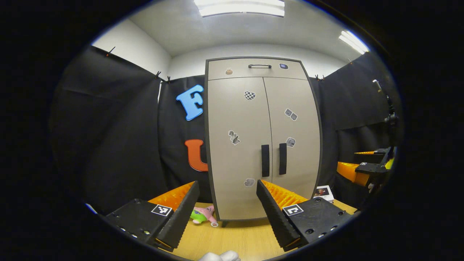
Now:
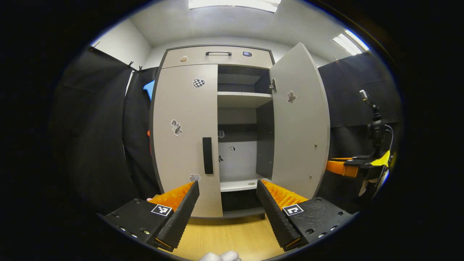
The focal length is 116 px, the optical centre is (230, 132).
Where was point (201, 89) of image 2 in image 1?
[253, 101]
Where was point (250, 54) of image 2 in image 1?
[286, 66]
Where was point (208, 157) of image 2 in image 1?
[266, 163]
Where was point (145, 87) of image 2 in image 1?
[178, 97]
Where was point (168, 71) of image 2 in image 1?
[215, 83]
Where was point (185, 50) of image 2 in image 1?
[226, 61]
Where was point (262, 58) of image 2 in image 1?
[297, 69]
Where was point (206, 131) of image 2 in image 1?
[262, 140]
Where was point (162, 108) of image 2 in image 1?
[218, 120]
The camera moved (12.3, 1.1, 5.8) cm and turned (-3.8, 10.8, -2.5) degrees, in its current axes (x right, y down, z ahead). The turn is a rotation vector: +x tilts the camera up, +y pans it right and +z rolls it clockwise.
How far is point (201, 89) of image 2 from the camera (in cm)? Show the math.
Match in image 1: (253, 101)
Lens distortion: too large to triangulate
Depth by eye ≈ 39.7 cm
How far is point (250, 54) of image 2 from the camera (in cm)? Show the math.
Match in image 1: (286, 66)
Lens distortion: too large to triangulate
Depth by eye ≈ 43.2 cm
